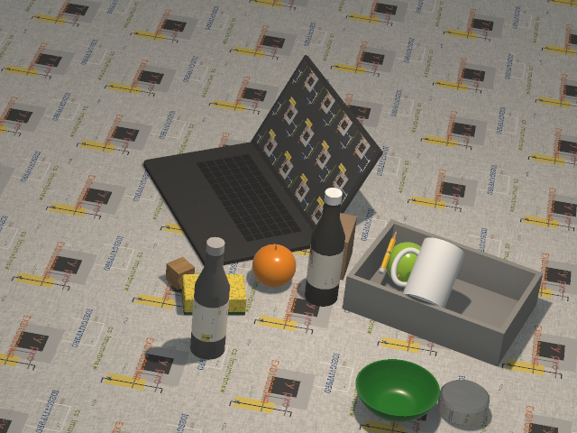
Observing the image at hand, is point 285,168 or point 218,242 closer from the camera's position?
point 218,242

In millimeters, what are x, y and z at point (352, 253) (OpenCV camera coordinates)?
(119, 68, 3485)

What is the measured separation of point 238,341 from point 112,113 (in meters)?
0.742

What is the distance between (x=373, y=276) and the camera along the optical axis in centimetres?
343.5

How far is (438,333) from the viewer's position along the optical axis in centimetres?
328.5

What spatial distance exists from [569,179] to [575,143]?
0.132 meters

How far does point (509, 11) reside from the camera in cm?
427.8

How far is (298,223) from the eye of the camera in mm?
3533

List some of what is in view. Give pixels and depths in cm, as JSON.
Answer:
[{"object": "block", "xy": [178, 271], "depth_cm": 334.2}, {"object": "bottle", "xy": [325, 253], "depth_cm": 328.5}]

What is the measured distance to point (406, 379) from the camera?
10.451 feet

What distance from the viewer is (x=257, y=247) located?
3.461 m

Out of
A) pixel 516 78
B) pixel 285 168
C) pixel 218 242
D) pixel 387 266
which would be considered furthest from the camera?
pixel 516 78

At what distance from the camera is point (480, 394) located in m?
3.148

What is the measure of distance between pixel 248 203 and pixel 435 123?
518mm

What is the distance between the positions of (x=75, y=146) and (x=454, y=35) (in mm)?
961

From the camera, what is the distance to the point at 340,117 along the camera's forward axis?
353.1cm

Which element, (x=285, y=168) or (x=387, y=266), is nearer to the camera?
(x=387, y=266)

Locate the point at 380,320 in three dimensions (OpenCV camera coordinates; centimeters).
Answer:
(16.3, 18.6, 333.1)
